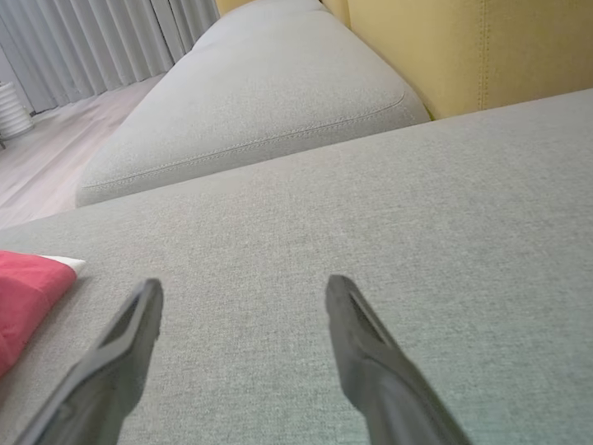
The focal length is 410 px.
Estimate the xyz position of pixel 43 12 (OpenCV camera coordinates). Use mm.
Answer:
(-2118, -1774, 3266)

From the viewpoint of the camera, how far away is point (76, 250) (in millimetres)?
314

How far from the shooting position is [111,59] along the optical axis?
11.438 ft

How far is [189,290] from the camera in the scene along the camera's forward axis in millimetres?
233

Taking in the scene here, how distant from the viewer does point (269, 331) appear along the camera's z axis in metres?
0.19

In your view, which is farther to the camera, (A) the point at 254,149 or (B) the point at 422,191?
(A) the point at 254,149

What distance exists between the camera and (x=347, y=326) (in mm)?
88

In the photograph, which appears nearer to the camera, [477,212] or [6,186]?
[477,212]

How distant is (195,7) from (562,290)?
3739 mm

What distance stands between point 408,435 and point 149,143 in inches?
24.82

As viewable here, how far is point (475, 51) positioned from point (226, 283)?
1.394 feet

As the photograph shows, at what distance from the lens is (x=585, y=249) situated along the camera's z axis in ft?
0.66

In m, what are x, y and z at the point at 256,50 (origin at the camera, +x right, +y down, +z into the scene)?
(-0.093, -0.385, 0.945)

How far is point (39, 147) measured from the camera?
243.7cm

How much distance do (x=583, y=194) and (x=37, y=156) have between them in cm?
266.0

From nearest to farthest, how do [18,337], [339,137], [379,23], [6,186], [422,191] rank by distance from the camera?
[18,337]
[422,191]
[339,137]
[379,23]
[6,186]

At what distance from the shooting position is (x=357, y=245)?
23.6 centimetres

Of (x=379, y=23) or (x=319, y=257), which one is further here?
(x=379, y=23)

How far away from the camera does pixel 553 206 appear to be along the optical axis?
0.23 m

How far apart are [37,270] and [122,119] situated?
251.8 centimetres

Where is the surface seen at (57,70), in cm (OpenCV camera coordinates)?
(-214.3, -137.7, 349.4)

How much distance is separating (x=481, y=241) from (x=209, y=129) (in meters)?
0.47

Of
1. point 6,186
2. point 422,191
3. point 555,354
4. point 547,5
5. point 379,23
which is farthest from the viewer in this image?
point 6,186
